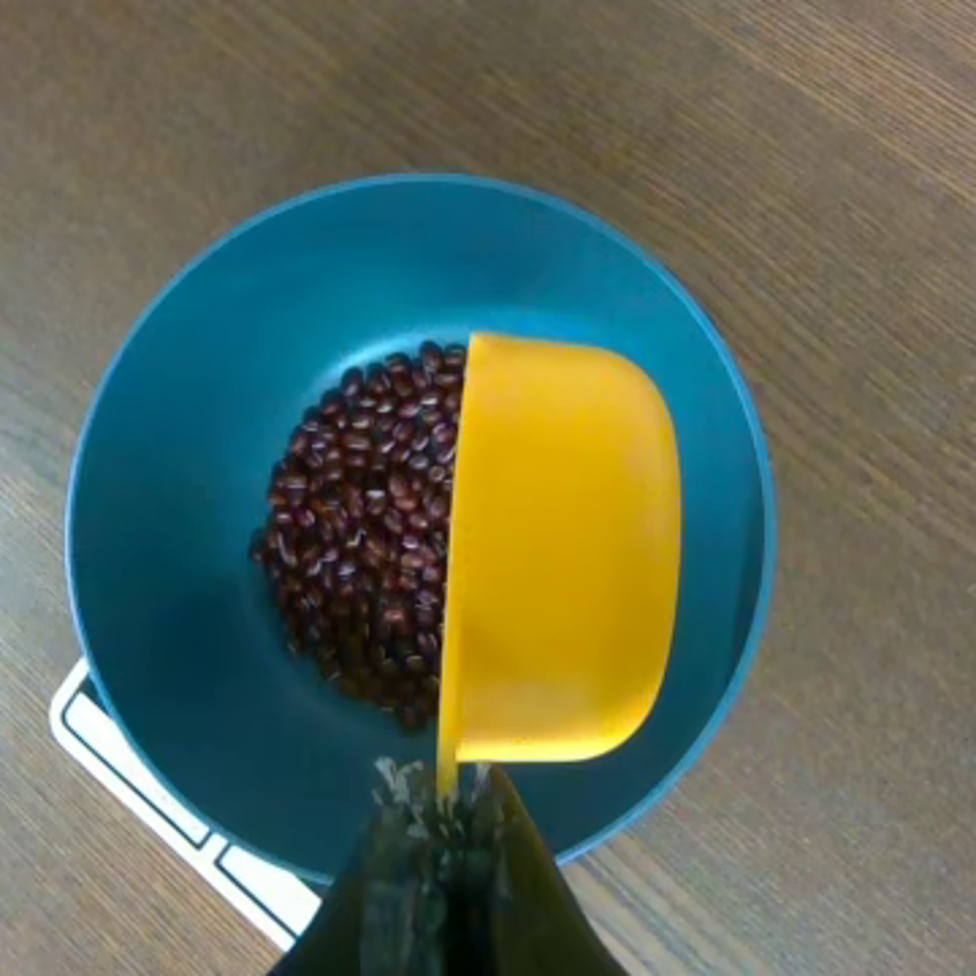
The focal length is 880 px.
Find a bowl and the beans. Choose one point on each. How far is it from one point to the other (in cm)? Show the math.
Bowl: at (174, 516), depth ≈ 24.6 cm
Beans: at (364, 530), depth ≈ 26.5 cm
Gap across the image ≈ 5.1 cm
Depth gap = 26.5 − 24.6 = 1.9 cm
Distance = √(gap across the image² + depth gap²) = √(5.1² + 1.9²) = 5.4 cm
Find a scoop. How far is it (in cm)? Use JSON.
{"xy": [551, 554], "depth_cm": 9.5}
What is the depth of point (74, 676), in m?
0.302
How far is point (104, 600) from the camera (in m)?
0.221
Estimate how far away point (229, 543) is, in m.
0.263
